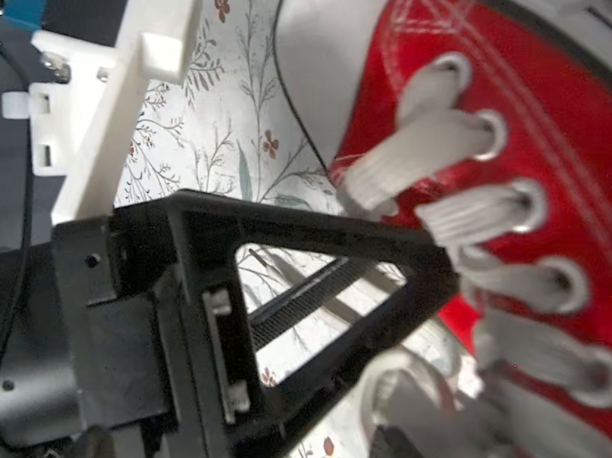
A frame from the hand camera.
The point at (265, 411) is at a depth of 12.4 cm.
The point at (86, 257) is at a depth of 11.7 cm.
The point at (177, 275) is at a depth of 11.9 cm.
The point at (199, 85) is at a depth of 30.5 cm.
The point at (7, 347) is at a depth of 13.7 cm.
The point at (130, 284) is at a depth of 12.3 cm.
